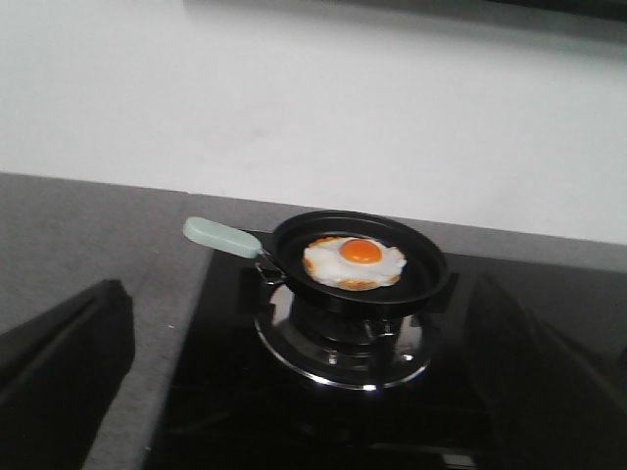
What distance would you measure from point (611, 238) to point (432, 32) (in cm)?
45.4

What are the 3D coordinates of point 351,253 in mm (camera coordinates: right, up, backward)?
(36, -38, -463)

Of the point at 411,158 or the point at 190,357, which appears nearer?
the point at 190,357

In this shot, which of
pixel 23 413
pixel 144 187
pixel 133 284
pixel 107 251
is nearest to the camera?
pixel 23 413

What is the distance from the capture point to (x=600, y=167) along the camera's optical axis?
717mm

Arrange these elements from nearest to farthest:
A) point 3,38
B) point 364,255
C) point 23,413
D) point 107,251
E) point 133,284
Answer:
point 23,413 < point 364,255 < point 133,284 < point 107,251 < point 3,38

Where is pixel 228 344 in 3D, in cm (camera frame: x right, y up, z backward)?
(-7.7, -11.8, -43.4)

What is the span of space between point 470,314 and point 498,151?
25.64 inches

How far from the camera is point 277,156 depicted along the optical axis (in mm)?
692

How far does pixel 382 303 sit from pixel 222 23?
420 millimetres

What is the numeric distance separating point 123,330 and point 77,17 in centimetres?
62.2

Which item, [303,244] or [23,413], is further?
[303,244]

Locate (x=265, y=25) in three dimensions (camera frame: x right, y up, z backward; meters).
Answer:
(-0.061, 0.237, -0.609)

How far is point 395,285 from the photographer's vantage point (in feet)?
1.452

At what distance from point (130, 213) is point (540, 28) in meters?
0.579

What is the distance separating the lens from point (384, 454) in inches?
14.01

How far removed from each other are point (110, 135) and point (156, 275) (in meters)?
0.256

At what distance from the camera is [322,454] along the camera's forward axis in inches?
13.65

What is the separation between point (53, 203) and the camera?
0.623m

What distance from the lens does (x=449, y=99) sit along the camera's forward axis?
66.1cm

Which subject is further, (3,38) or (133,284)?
(3,38)

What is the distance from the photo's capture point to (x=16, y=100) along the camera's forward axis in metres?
0.638

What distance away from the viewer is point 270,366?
41.6cm
